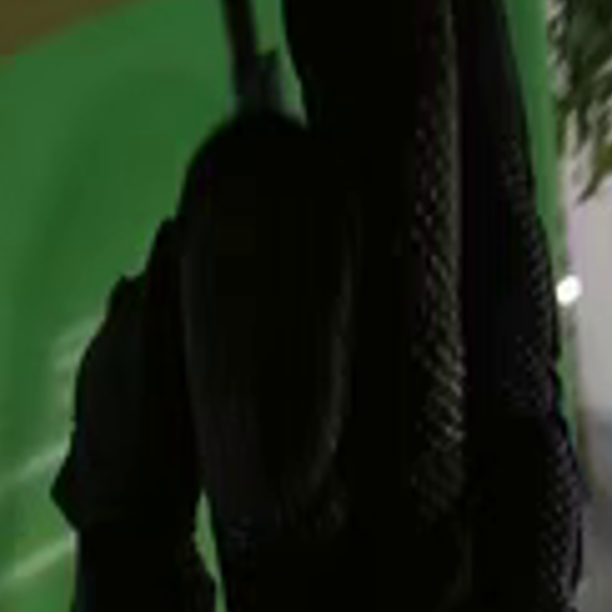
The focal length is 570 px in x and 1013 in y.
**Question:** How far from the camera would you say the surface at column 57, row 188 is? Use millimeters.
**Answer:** 1173 mm

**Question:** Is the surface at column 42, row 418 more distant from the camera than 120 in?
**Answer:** no

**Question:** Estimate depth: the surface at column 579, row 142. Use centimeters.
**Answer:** 250.7 cm

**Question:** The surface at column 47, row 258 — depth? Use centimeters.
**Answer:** 118.6 cm

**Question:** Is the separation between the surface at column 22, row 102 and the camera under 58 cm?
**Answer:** no

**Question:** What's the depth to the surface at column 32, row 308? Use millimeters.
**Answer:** 1191 mm

